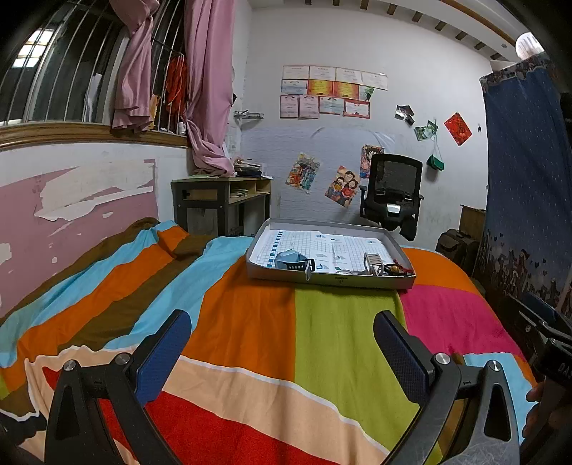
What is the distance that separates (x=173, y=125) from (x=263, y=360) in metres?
1.450

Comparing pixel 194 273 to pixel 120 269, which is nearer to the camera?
pixel 194 273

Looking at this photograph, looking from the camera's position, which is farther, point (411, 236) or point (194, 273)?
point (411, 236)

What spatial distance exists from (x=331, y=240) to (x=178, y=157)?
116.3cm

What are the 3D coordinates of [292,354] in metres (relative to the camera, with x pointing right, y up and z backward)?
(0.014, -0.149, -0.289)

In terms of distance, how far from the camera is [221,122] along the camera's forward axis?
57.53 inches

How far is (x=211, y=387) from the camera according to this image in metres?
0.247

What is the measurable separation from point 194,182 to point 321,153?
1416mm

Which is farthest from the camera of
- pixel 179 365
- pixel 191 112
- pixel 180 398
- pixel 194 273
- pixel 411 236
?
pixel 411 236

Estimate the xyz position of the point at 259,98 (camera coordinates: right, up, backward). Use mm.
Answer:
(-263, 1643, -1982)

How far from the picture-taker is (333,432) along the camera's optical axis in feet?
0.617

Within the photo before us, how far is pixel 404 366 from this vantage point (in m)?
0.072

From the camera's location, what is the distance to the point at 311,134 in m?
2.036

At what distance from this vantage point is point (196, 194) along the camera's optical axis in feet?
3.982

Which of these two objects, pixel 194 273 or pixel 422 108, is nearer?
pixel 194 273

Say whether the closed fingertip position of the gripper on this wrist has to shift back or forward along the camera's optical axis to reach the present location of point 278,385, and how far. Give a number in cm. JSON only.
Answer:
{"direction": "forward", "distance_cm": 11.5}

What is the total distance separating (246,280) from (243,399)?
0.245 m

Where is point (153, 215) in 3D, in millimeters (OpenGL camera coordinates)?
(-718, 186, -1060)

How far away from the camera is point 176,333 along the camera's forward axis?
91 millimetres

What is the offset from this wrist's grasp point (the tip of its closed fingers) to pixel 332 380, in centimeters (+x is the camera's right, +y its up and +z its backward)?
(6.9, -14.8, -13.3)

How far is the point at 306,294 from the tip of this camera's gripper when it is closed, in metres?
0.273

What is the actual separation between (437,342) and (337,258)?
11.44 inches

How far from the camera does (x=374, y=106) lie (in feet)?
5.926

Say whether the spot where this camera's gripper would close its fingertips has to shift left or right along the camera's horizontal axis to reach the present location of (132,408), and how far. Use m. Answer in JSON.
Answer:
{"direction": "left", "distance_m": 0.046}

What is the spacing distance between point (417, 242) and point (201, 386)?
8.321 ft

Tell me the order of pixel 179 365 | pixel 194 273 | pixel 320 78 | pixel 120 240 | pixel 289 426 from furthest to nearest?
pixel 320 78 > pixel 120 240 > pixel 194 273 > pixel 179 365 > pixel 289 426

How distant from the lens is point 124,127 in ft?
2.214
